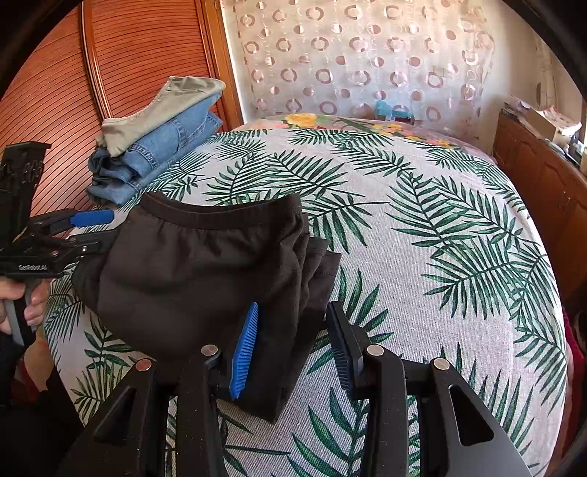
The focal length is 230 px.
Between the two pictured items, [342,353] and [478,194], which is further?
[478,194]

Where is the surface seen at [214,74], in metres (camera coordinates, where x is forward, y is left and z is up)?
(0.950, 0.424, 0.991)

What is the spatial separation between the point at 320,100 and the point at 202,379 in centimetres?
215.8

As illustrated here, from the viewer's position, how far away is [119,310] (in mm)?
131

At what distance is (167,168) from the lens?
328mm

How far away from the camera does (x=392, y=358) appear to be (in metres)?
0.073

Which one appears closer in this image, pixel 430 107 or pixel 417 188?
pixel 417 188

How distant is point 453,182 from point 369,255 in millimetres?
184

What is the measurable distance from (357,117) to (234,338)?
2.092 m

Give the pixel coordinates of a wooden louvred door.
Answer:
(73, 91)

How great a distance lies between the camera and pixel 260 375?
112 millimetres

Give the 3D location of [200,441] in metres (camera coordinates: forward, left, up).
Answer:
(0.041, 0.022, -0.046)

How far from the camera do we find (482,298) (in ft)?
0.449

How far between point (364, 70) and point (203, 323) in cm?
205.6

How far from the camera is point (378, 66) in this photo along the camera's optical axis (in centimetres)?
129.8

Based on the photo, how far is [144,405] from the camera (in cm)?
5.0

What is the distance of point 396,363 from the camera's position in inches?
2.74

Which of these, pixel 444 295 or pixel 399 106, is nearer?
pixel 444 295
